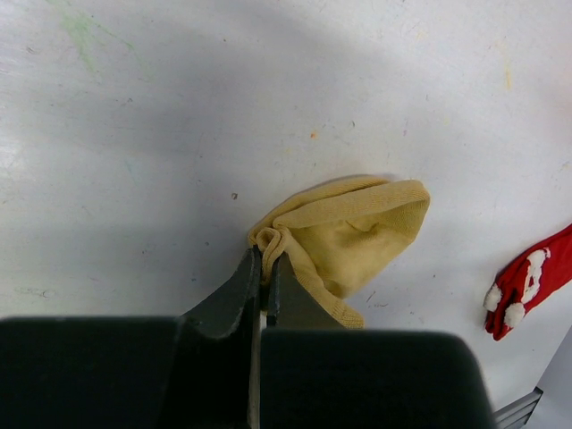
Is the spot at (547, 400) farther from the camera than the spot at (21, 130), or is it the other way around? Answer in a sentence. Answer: Checking the spot at (547, 400) against the spot at (21, 130), the farther from the camera turns out to be the spot at (547, 400).
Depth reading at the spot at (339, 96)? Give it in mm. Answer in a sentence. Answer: Measured from the camera, the spot at (339, 96) is 152 millimeters away.
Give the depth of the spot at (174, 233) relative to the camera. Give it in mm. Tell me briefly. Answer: The spot at (174, 233) is at a depth of 137 millimeters.
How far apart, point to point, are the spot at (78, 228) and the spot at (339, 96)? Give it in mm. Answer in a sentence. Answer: Between the spot at (78, 228) and the spot at (339, 96), the distance is 115 millimeters.
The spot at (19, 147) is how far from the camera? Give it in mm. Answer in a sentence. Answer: Looking through the camera, the spot at (19, 147) is about 102 millimeters away.
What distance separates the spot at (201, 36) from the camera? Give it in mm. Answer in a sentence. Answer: The spot at (201, 36) has a depth from the camera of 115 millimeters.
